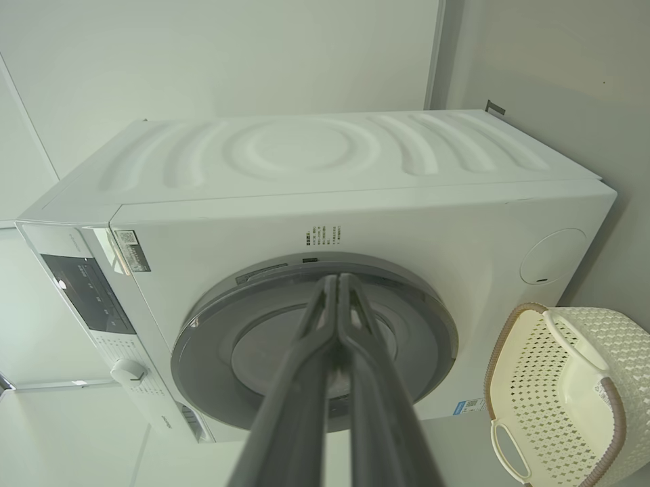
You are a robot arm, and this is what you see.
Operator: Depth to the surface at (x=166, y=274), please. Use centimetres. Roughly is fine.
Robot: It's 38 cm away.
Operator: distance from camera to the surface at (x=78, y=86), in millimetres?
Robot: The depth is 798 mm.
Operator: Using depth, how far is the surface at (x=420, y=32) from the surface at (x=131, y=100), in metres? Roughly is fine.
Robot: It comes to 0.72 m.
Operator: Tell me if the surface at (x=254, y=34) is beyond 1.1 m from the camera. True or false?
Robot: False.
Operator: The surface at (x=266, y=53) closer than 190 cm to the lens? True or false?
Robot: True.
